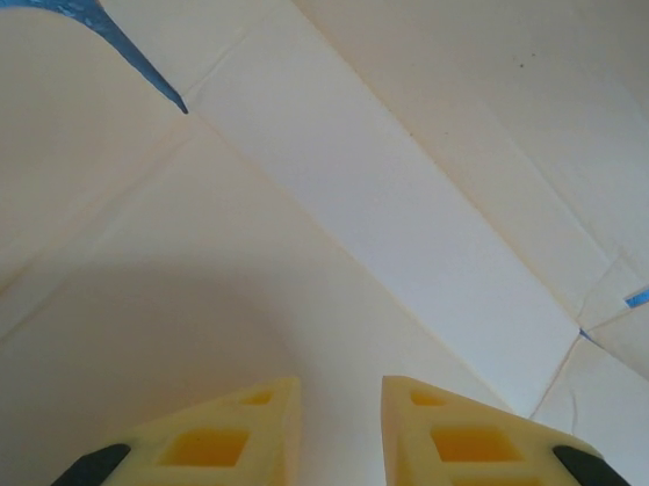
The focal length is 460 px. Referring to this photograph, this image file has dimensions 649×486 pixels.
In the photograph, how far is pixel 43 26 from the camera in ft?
0.32

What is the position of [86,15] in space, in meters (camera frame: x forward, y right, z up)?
(0.104, -0.055, 0.053)

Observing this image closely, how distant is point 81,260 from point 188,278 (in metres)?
0.02

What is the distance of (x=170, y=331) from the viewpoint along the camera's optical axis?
3.78 inches

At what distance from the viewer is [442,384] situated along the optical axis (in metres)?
0.14

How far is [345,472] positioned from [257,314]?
4.4 centimetres

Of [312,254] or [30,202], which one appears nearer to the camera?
[30,202]

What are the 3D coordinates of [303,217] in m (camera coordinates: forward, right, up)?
(0.120, -0.005, 0.007)

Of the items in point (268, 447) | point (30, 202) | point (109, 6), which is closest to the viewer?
point (268, 447)

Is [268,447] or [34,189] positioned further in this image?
[34,189]

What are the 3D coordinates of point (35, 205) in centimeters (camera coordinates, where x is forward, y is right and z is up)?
(8.8, -5.6, 0.7)

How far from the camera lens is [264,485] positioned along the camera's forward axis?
5.8 centimetres

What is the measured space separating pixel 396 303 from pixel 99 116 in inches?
3.52

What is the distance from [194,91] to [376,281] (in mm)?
69

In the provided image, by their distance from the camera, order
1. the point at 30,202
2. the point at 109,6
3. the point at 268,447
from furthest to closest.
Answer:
the point at 109,6 > the point at 30,202 > the point at 268,447

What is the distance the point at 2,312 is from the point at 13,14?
0.06 meters

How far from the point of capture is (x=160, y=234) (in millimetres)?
101

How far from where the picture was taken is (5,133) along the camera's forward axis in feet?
0.29

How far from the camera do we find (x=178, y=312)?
3.87 inches

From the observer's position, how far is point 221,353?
0.10 metres

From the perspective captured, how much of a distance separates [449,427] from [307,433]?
0.153ft

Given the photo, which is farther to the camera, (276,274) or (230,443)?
(276,274)

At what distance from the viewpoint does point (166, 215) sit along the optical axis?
0.336ft
